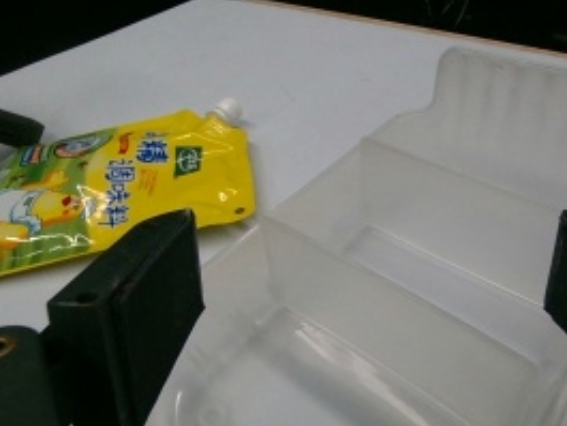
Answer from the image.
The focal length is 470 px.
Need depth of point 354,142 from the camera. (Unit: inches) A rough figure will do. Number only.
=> 14
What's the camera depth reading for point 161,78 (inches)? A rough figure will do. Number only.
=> 19
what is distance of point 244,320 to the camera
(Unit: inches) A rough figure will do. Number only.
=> 9
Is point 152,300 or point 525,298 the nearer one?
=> point 152,300
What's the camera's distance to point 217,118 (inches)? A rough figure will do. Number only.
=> 14
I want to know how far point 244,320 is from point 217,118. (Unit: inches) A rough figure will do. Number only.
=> 7
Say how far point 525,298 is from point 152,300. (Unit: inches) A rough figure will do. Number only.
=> 8
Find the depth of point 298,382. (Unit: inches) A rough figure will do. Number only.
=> 8
